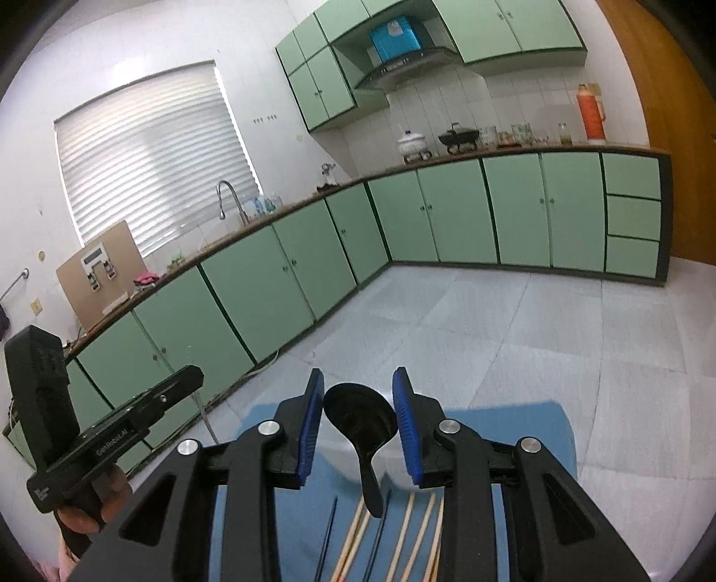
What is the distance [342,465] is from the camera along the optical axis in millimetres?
302

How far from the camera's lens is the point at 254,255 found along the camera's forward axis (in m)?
1.438

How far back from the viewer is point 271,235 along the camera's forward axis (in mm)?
1490

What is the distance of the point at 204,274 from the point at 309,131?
66.36 inches

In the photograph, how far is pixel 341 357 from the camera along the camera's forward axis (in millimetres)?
1438

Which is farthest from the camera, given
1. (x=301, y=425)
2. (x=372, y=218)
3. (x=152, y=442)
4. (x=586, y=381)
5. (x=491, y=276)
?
(x=372, y=218)

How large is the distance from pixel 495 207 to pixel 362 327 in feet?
3.566

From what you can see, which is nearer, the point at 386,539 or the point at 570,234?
the point at 386,539

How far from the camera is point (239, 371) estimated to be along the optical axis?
1.451m

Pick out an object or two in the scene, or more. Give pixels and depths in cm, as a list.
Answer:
- white two-compartment holder [398,477]: 28.3 cm
- black plastic spoon [360,421]: 11.2 cm

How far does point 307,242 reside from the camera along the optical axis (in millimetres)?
1673

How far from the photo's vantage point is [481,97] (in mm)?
1425

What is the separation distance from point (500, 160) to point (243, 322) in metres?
1.707

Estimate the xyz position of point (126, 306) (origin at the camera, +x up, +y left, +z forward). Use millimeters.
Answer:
(-10, 1115, 977)

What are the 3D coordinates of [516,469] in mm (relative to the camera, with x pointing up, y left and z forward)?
(-47, -45, 57)

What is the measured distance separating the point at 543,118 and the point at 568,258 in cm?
100.0

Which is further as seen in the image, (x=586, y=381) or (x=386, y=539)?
(x=586, y=381)

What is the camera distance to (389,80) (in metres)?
1.513
